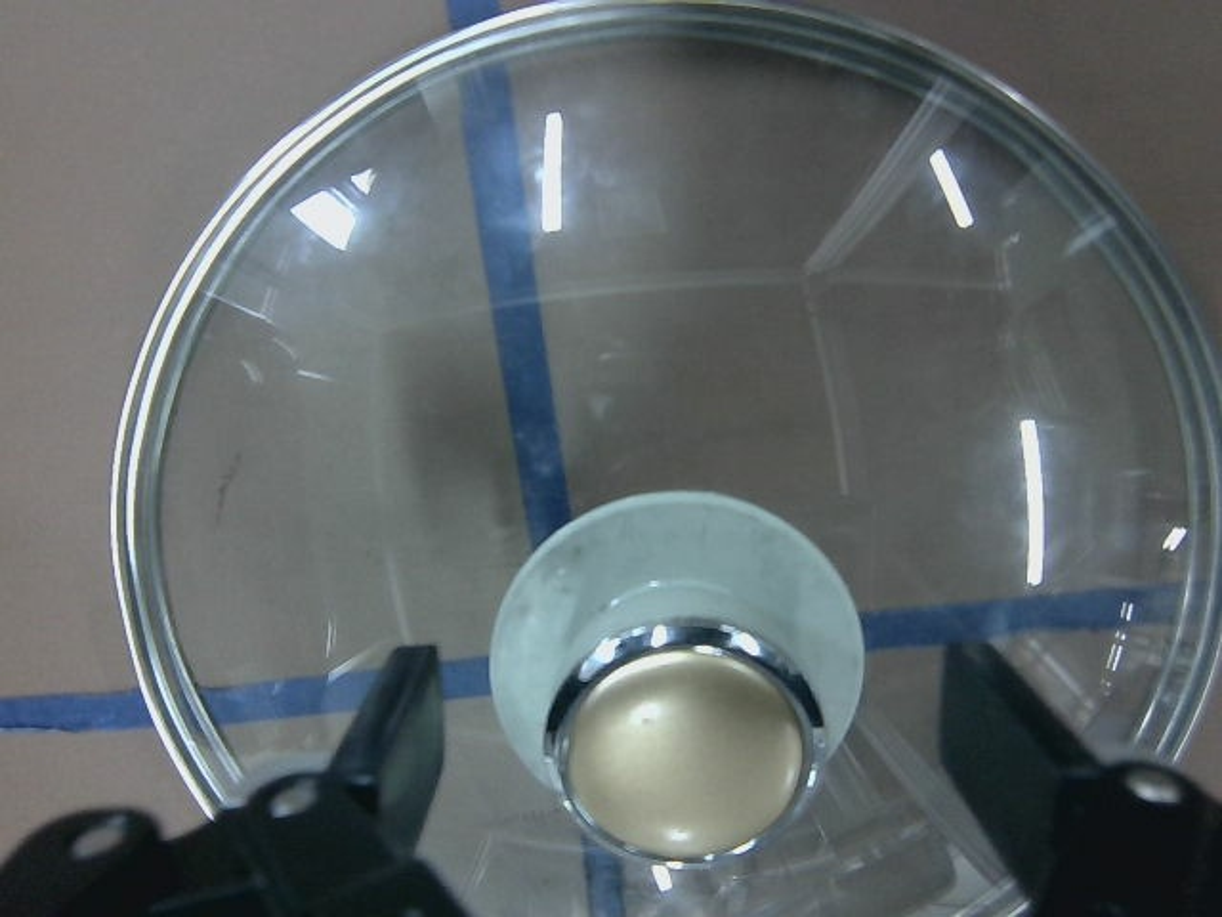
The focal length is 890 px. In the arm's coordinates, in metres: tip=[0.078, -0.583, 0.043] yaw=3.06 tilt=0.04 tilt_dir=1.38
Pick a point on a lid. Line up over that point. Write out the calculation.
Lid: pixel (604, 253)
Going straight down, the gripper lands at: (691, 672)
Gap right in the image ≈ -0.015 m
Gap up in the image ≈ 0.072 m
Image right, in the arm's axes = (cos(yaw), sin(yaw)) = (cos(3.06), sin(3.06)) = (-0.997, 0.082)
Image up, in the arm's axes = (-sin(yaw), cos(yaw)) = (-0.082, -0.997)
Move = gap right * image right + gap up * image up = -0.015 * (-0.997, 0.082) + 0.072 * (-0.082, -0.997) = (0.009, -0.073) m
New position = tip + move = (0.078, -0.583) + (0.009, -0.073) = (0.087, -0.656) m
Distance to move = sqrt(0.009^2 + (-0.073)^2) = 0.074 m
Lined up before the move (within 0.02 m)? 0.074 >= 0.02, so no
